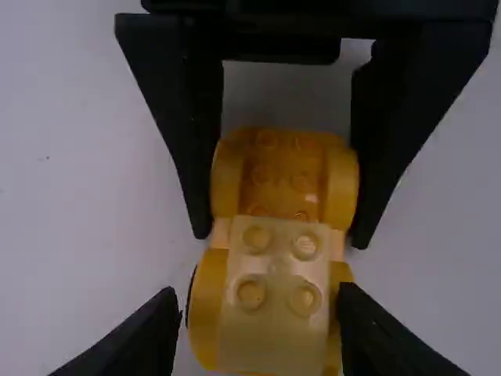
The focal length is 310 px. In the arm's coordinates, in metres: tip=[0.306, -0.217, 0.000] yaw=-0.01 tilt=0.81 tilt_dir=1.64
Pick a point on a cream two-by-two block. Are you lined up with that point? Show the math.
Cream two-by-two block: pixel (274, 314)
Where the gripper would land, going straight down: (258, 301)
Gap right in the picture ≈ 0.005 m
Gap up in the picture ≈ -0.004 m
Picture right, in the arm's axes = (cos(yaw), sin(yaw)) = (cos(-0.01), sin(-0.01)) = (1.000, -0.010)
Picture up, in the arm's axes = (-sin(yaw), cos(yaw)) = (0.010, 1.000)
Move = gap right × picture right + gap up × picture up = 0.005 × (1.000, -0.010) + (-0.004) × (0.010, 1.000) = (0.005, -0.004) m
New position = tip + move = (0.306, -0.217) + (0.005, -0.004) = (0.311, -0.221) m
Distance to move = √(0.005² + (-0.004)²) = 0.006 m
Lined up (within 0.02 m)? 0.006 < 0.02, so yes
